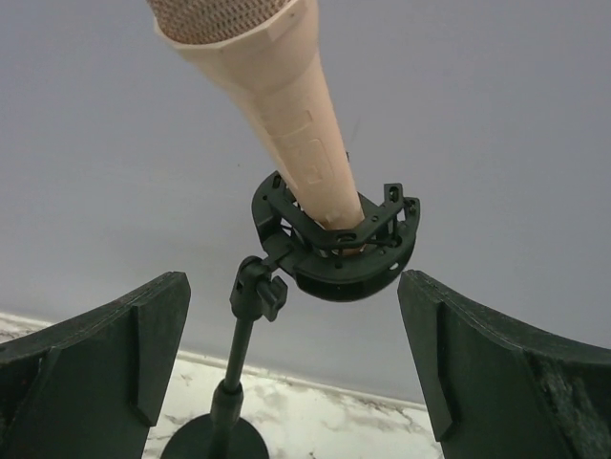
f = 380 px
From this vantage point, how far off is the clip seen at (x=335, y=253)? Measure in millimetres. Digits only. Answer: 211
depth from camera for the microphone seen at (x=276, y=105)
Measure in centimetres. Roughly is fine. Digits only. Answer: 13
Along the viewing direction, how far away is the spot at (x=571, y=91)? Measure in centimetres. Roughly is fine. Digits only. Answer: 27
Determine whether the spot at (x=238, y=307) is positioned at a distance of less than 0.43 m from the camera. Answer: Yes
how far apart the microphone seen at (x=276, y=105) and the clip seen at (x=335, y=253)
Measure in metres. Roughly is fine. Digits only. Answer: 0.10
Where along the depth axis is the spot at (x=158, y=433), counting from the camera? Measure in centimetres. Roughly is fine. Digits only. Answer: 39
